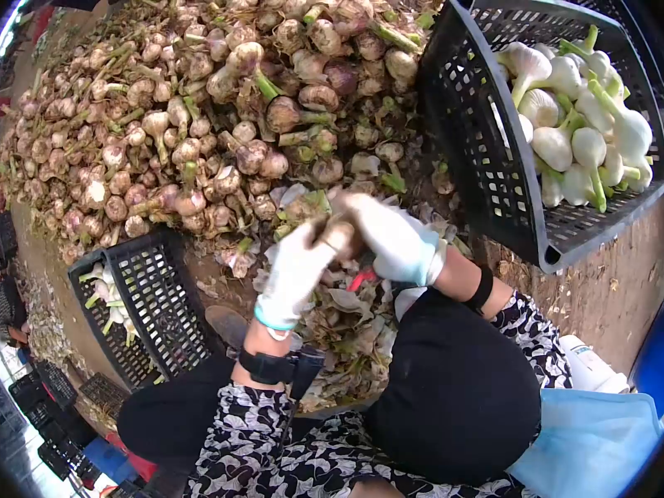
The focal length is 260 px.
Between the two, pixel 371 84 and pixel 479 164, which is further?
pixel 371 84

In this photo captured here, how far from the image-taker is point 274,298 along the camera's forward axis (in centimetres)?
25.9

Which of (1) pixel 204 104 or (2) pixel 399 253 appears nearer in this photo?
(2) pixel 399 253

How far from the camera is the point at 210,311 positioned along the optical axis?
56.2cm

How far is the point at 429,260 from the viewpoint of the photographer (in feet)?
0.871

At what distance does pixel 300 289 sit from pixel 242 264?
0.329 m

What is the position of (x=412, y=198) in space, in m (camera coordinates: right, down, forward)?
(0.161, -0.100, 0.487)

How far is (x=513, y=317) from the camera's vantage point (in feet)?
0.812

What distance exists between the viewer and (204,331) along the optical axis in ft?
1.946

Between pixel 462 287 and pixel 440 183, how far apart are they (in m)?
0.242

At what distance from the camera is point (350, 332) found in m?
0.495

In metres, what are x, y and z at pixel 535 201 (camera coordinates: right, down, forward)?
(0.183, -0.040, 0.172)

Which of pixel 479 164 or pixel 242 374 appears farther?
pixel 479 164

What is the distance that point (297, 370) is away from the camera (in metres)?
0.276

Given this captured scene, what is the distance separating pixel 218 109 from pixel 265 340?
44.5 centimetres

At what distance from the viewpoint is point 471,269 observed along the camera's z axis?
269 millimetres

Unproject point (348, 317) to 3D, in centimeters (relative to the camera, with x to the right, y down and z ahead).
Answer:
(3.3, 13.7, 50.0)

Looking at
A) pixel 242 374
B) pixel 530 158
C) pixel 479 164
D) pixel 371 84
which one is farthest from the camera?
pixel 371 84

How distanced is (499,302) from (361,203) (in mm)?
212

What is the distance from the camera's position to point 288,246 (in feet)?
0.938

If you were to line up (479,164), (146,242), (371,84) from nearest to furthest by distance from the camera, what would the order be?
1. (479,164)
2. (371,84)
3. (146,242)

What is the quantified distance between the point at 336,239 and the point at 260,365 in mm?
161

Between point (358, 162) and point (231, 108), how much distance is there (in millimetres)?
285
